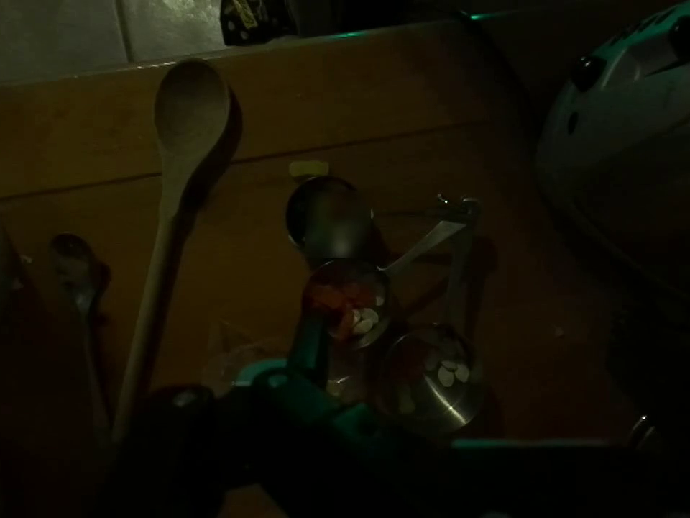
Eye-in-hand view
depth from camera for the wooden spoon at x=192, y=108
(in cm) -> 40.8cm
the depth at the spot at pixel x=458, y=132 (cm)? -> 42.2cm
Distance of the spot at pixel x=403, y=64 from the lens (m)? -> 0.418m
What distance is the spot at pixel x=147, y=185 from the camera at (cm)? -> 41.5cm
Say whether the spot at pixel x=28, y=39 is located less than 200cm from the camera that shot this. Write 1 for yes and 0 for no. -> 1
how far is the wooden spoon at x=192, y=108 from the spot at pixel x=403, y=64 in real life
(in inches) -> 6.6in
